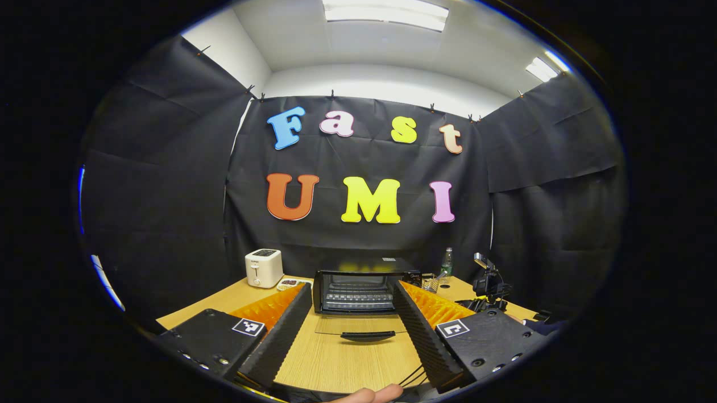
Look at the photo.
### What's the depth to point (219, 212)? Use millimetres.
It's roughly 776 mm from the lens.

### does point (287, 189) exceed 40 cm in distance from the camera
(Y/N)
Y

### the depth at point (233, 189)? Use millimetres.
It's about 856 mm away.

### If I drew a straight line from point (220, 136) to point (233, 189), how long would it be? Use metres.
Looks like 0.37 m.

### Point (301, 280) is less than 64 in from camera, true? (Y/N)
Y

